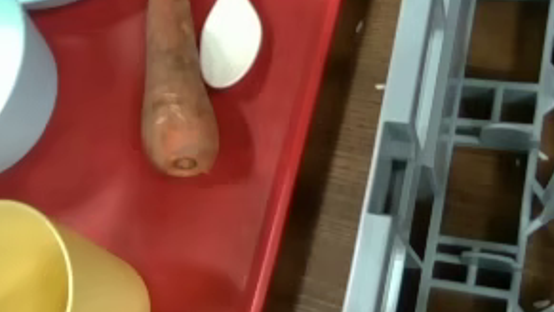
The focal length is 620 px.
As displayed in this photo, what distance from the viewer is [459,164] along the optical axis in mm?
280

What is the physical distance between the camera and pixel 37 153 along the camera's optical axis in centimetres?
35.0

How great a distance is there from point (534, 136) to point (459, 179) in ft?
0.13

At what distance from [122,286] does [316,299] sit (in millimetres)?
88

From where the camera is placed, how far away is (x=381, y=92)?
0.30m

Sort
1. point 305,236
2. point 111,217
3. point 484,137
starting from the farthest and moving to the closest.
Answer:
point 111,217
point 305,236
point 484,137

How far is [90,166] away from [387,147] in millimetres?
196

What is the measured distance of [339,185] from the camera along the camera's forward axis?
0.29 m

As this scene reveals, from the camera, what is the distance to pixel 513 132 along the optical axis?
254 mm

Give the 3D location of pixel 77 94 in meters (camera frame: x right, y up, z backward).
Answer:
(-0.113, 0.034, -0.354)

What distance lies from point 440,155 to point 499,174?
0.133 ft

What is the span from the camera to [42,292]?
0.29 metres

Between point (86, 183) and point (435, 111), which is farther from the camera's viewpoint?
point (86, 183)

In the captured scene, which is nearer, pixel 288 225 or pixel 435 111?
pixel 435 111

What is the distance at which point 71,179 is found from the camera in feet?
1.11

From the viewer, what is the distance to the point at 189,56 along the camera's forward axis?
1.022 ft

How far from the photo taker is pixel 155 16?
32.6 centimetres

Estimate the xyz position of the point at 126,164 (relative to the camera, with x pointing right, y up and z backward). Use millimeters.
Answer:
(-80, -5, -330)

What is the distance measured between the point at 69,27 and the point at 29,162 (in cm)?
8.3

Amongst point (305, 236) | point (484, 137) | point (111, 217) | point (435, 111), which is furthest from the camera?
point (111, 217)

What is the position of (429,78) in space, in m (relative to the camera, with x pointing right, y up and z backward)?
(0.055, 0.027, -0.225)

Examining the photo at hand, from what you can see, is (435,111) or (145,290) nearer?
(435,111)

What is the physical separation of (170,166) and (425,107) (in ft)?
0.41
